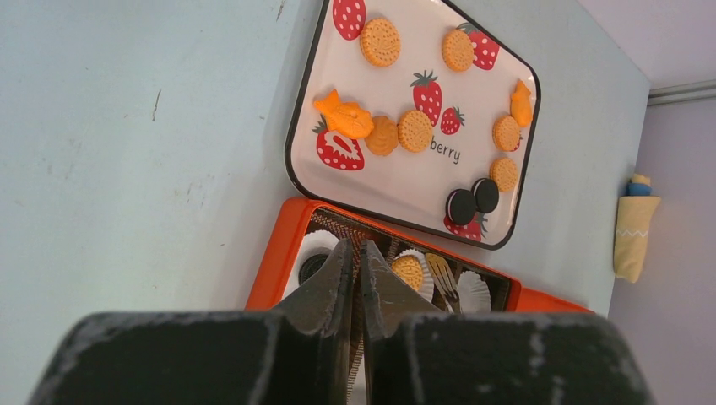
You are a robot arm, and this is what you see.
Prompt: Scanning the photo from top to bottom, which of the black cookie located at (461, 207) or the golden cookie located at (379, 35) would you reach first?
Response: the golden cookie

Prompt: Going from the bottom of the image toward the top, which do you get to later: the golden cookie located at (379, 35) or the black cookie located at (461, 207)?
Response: the golden cookie

